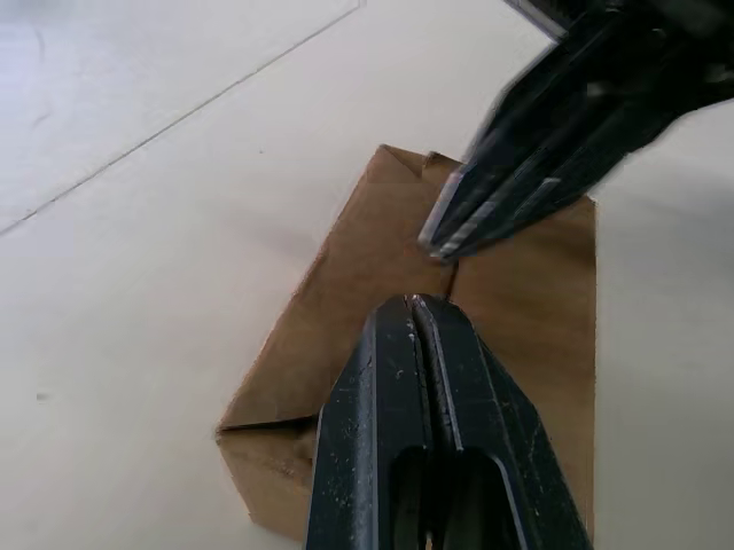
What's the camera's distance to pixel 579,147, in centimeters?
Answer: approx. 10.5 cm
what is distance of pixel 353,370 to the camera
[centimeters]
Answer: approx. 7.1 cm
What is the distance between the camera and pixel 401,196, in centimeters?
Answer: approx. 13.0 cm
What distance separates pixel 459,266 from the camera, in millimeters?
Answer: approx. 114 mm
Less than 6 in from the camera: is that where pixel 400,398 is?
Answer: yes
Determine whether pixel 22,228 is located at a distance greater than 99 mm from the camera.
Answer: yes
